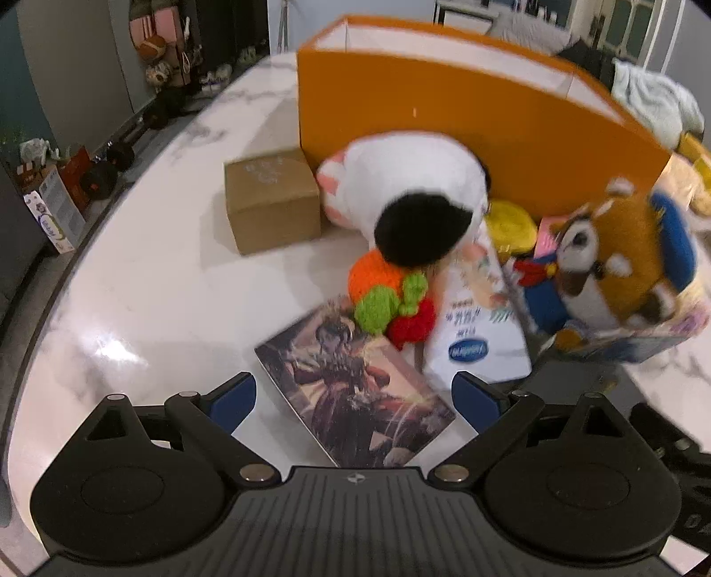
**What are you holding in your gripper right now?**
Nothing, it looks empty

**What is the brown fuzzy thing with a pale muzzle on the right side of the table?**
A stuffed animal toy

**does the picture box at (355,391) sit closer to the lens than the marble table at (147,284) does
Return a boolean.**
True

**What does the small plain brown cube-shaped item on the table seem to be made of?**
It seems to be made of cardboard.

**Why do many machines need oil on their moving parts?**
Oil reduces friction, so the parts move smoothly and wear out more slowly.

